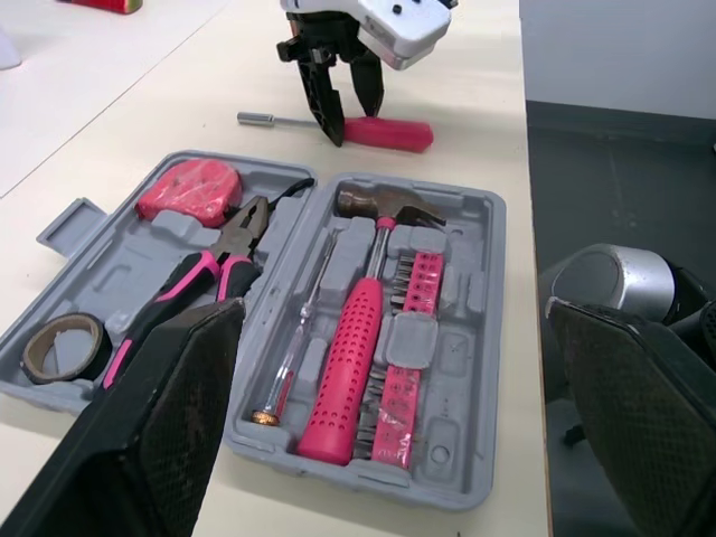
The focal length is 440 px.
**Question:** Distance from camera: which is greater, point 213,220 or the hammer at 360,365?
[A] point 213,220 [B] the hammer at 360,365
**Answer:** A

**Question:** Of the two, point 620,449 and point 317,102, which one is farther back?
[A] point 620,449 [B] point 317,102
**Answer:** B

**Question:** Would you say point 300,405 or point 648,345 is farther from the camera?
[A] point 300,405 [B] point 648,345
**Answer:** A

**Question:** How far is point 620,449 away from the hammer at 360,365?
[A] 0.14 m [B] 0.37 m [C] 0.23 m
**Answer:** A

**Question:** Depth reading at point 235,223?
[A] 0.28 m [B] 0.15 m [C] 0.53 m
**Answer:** A

